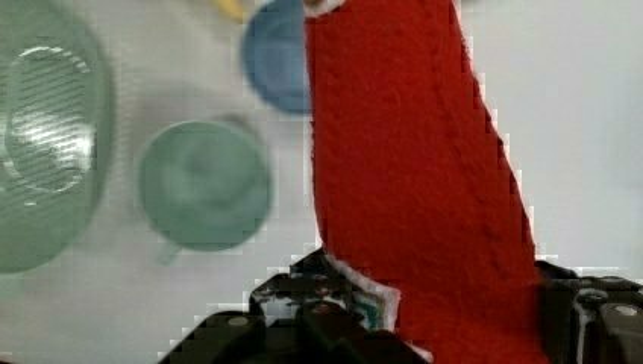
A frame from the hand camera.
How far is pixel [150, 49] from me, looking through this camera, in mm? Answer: 477 mm
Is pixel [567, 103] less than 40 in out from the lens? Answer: Yes
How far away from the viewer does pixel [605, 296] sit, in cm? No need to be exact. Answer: 12 cm
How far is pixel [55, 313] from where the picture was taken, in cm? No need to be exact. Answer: 48 cm
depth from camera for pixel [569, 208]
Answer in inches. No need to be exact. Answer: 19 in
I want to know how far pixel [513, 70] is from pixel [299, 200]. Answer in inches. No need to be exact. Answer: 10 in
